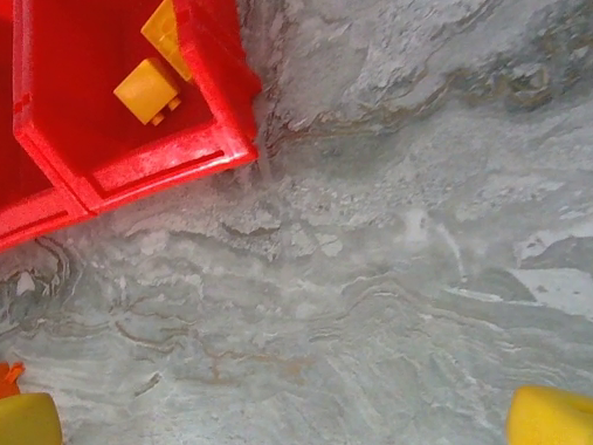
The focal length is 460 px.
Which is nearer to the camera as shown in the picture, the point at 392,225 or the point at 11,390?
the point at 392,225

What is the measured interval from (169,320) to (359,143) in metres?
0.160

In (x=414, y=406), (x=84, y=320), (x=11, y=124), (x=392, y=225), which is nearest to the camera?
(x=414, y=406)

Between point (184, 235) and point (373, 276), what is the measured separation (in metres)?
0.127

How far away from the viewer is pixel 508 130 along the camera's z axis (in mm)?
225

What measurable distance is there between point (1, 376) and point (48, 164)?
0.177 meters

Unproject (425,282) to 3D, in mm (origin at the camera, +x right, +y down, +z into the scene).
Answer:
(63, 30, 226)

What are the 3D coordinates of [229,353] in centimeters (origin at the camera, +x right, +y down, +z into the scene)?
(-3.9, 7.6, 26.4)

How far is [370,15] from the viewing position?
26.8cm

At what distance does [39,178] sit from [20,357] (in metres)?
0.141

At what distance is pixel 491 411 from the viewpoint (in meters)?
0.203

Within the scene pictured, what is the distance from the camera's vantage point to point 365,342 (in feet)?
0.764

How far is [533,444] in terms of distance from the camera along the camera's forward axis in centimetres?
8.6

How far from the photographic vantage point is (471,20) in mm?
243

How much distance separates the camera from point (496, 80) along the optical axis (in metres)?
0.232

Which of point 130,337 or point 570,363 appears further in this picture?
point 130,337

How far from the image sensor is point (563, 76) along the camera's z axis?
0.720 ft

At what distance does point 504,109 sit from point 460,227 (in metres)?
0.062

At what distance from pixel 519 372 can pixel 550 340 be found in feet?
0.064

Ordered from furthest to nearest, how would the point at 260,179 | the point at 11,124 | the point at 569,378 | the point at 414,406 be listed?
1. the point at 11,124
2. the point at 260,179
3. the point at 414,406
4. the point at 569,378

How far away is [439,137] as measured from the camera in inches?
9.37

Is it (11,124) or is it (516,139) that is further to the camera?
(11,124)

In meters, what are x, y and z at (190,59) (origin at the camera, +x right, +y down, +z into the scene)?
(-0.051, -0.078, 0.218)
